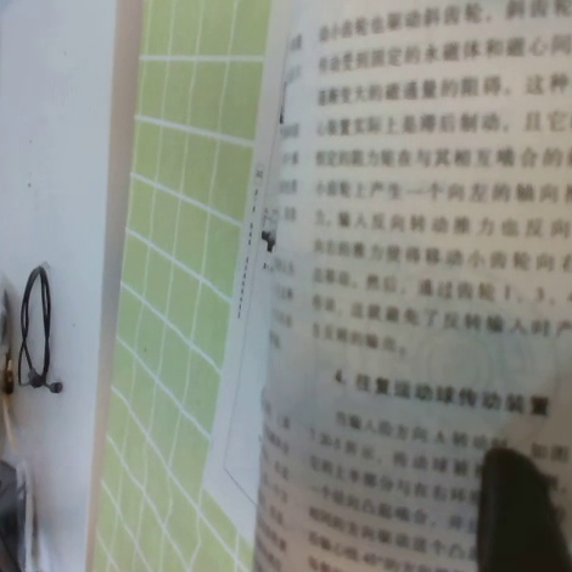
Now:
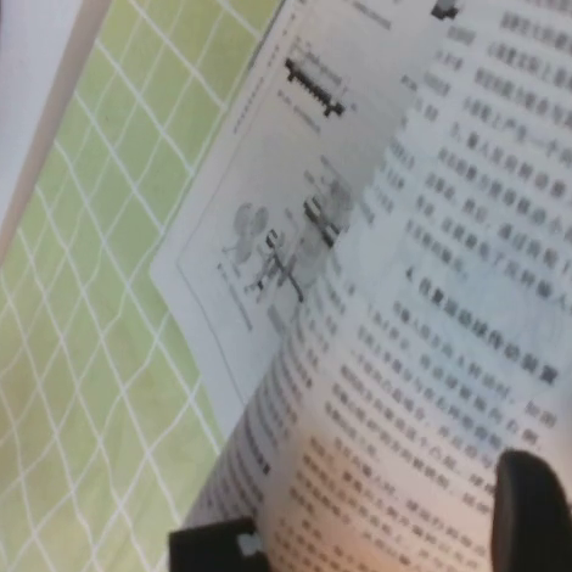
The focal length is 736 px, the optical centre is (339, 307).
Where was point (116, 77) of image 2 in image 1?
[143, 308]
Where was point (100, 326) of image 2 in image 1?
[187, 561]
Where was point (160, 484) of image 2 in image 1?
out of view
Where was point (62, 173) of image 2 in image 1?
[123, 414]
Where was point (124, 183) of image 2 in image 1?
[172, 405]
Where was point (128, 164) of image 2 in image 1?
[171, 386]
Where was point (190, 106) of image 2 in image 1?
[205, 311]
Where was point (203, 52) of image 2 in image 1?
[204, 258]
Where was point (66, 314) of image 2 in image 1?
[156, 557]
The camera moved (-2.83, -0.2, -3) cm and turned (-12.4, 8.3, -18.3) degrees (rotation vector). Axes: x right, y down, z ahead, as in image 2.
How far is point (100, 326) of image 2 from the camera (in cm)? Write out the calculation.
Same point in image 1: (187, 561)
Lens distortion: small
With the camera's turn undone = (187, 561) rotated by (12.4, -8.3, 18.3) degrees = (33, 326)
Shift in x = 33 - 100 = -67 px
Pixels from centre = 33 - 339 = -306 px
Depth = (focal length × move right - pixels from centre × move ahead) / shift = (736 × (-2.83) - (-306) × (-3)) / (-67) = (-2082.88 - 918) / (-67) = -3000.88 / (-67) = 44.8 cm
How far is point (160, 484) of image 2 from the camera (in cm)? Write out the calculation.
Same point in image 1: out of view, so can't triangulate
Depth ≈ 37.2 cm
